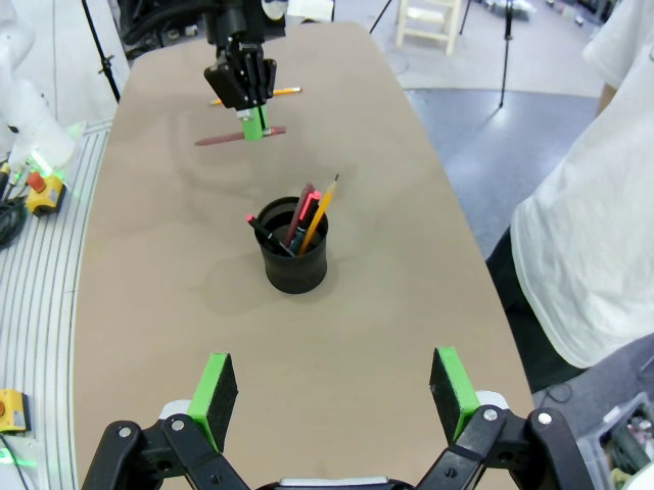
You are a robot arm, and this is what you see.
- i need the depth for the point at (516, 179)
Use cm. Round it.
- 185 centimeters.
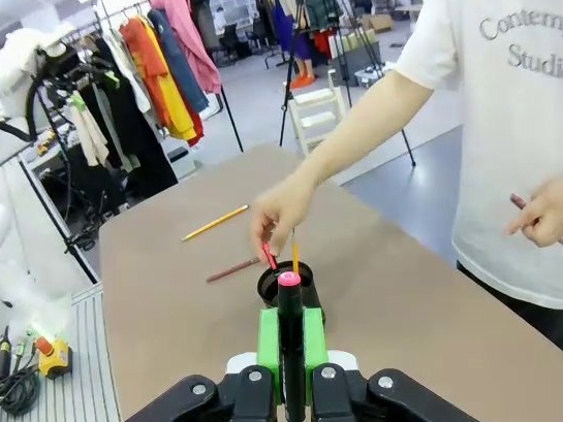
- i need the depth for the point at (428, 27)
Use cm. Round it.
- 54 centimeters.
